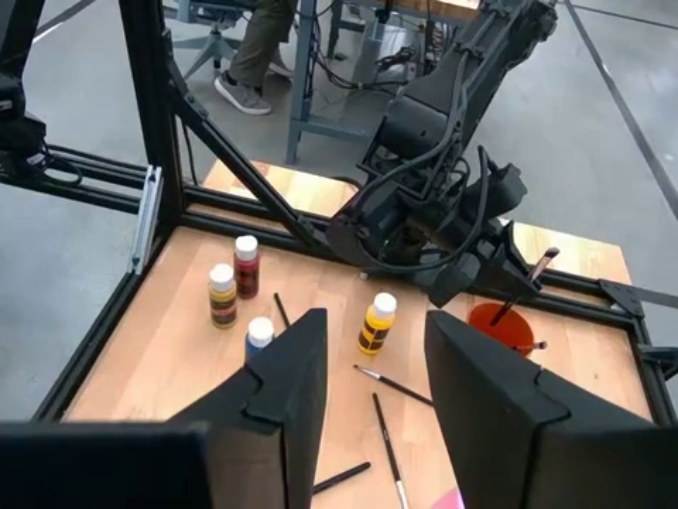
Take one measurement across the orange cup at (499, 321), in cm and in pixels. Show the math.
Real size ≈ 7.7 cm
Edge pixels: (474, 306), (533, 341)
Apparent size = √((533 − 474)² + (341 − 306)²) = 69 px
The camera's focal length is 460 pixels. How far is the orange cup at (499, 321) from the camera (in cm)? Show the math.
Distance = focal length × real size ÷ apparent size = 460 × 7.7 ÷ 69 = 51.3 cm
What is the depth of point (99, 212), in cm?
180.4
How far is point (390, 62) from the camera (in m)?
2.505
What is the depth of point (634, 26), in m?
4.312
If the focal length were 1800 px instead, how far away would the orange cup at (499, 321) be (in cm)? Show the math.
Distance = focal length × real size ÷ apparent size = 1800 × 7.7 ÷ 69 = 200.9 cm
